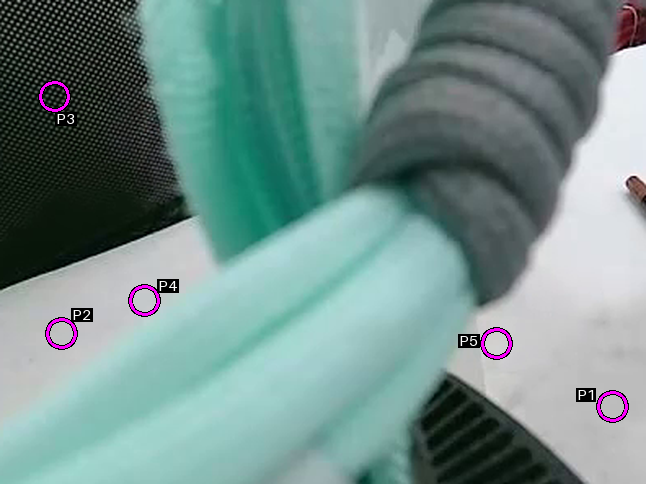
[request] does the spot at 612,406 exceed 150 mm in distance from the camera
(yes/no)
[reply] Yes
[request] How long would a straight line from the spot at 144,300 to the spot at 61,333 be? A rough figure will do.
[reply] The distance is about 44 mm.
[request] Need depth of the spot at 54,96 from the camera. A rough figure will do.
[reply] Approximately 531 mm.
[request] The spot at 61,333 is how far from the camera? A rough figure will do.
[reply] Looks like 400 mm.
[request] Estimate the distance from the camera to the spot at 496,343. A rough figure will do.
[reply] It's roughly 301 mm from the lens.
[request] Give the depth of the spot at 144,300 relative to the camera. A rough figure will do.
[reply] 402 mm from the camera.
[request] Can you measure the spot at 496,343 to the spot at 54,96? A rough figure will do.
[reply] I'd say 374 mm.
